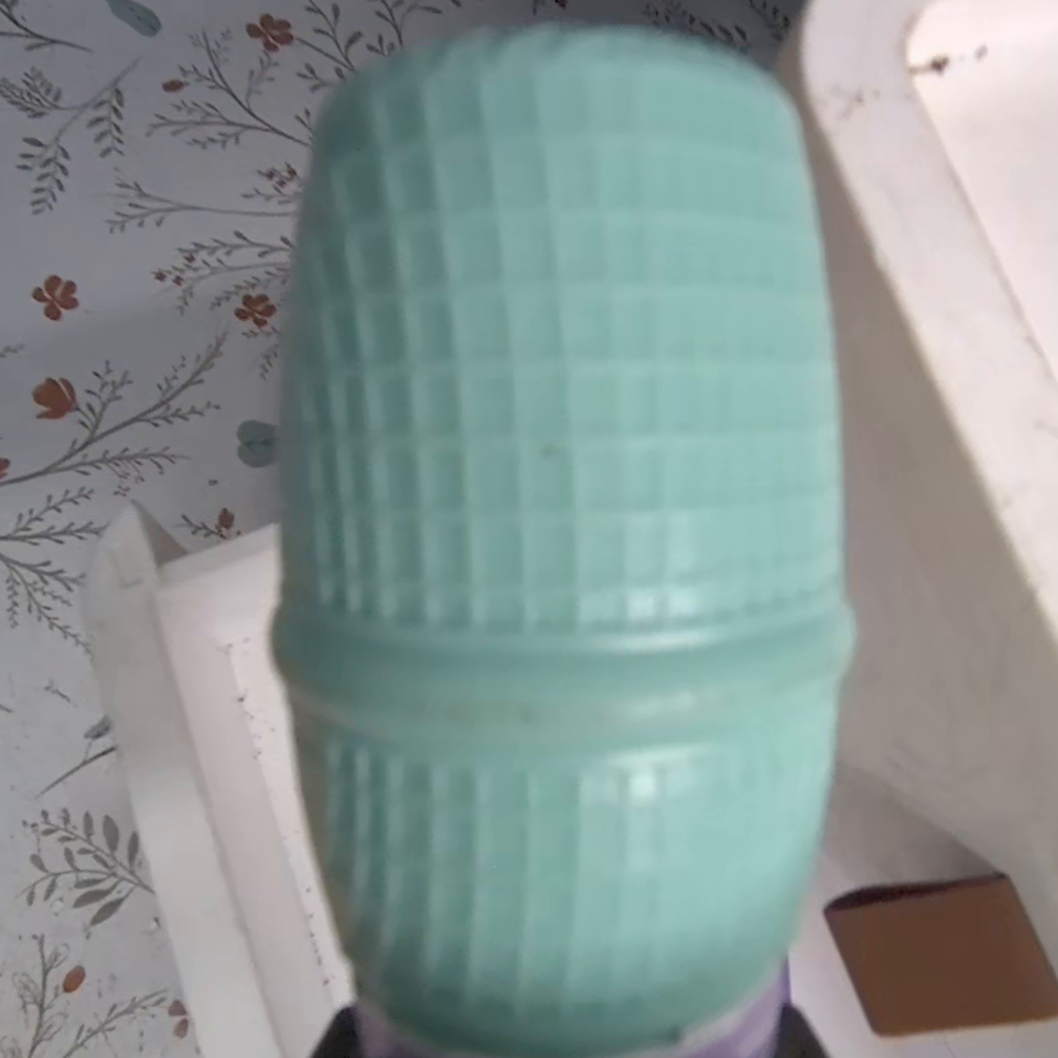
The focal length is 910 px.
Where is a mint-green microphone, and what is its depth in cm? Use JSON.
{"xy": [563, 565], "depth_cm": 5.9}
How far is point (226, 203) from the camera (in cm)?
37.5
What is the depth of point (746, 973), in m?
0.07
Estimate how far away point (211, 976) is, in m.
0.17
